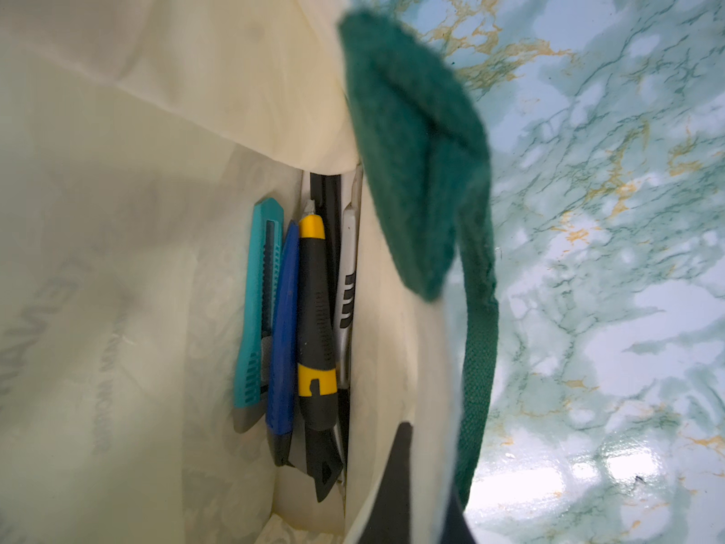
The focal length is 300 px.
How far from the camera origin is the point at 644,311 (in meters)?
0.173

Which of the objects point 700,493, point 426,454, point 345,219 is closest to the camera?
point 426,454

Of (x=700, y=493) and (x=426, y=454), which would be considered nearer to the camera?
(x=426, y=454)

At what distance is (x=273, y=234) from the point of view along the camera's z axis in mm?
151

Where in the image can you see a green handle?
[424,155]

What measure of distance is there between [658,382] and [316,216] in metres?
0.230

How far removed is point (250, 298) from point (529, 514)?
0.234m

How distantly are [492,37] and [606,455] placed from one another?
284 mm

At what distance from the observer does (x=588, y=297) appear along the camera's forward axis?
0.611 ft

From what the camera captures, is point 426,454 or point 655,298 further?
point 655,298

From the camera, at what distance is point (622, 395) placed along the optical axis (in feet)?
0.589

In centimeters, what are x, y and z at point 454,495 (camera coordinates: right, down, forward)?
(2.0, 4.4, 6.3)

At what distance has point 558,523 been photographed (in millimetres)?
197

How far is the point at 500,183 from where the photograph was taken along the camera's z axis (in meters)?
0.208

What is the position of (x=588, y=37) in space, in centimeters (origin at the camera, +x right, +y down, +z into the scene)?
(15.3, -14.8, 18.3)

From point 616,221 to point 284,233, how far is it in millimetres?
207

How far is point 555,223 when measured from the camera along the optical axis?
7.62 inches

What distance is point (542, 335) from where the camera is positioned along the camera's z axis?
0.651 feet
